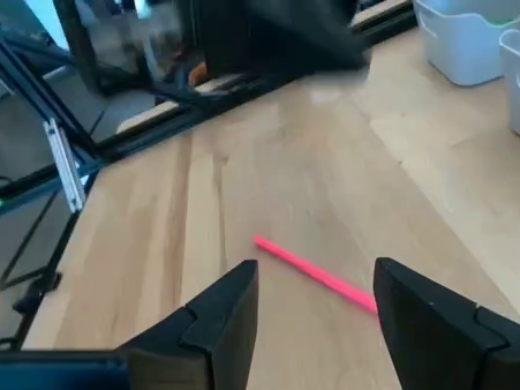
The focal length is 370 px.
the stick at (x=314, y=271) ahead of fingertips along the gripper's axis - 16.9 cm
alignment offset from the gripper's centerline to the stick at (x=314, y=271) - right by 1.7 cm, down by 9.7 cm
